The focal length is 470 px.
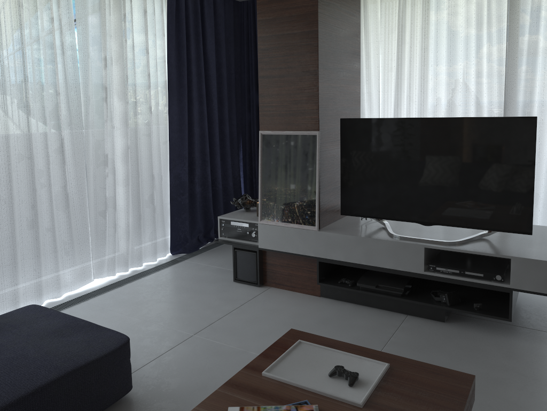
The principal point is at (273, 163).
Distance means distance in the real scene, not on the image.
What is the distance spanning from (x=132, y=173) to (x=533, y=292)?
310 centimetres

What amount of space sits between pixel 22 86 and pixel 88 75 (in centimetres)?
56

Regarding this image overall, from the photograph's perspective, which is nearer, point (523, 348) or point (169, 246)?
point (523, 348)

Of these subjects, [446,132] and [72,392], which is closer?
[72,392]

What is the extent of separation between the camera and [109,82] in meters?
3.81

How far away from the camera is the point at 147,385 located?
2366mm

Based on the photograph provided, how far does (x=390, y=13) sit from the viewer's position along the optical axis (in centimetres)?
445

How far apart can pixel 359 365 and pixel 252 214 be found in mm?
2146

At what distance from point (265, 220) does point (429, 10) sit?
2.43 m

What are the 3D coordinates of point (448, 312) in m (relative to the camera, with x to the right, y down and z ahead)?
(1.15, 0.97, 3.08)

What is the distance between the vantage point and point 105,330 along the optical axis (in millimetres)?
2328

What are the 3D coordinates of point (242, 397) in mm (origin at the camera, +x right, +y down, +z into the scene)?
(-109, 832, 1677)

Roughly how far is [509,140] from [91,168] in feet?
9.81

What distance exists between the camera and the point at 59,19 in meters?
3.38

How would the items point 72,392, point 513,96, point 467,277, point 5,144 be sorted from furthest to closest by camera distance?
1. point 513,96
2. point 5,144
3. point 467,277
4. point 72,392

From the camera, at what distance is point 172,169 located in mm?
4449

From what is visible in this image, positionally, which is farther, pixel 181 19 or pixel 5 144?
pixel 181 19

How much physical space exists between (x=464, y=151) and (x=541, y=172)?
1.43 metres

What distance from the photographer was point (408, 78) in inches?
174

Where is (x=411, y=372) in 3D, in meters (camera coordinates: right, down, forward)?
(0.53, 0.80, 1.82)

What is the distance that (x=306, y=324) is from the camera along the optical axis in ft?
9.85

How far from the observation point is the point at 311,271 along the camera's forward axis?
3.45m

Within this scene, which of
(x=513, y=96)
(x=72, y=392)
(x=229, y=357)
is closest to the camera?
(x=72, y=392)
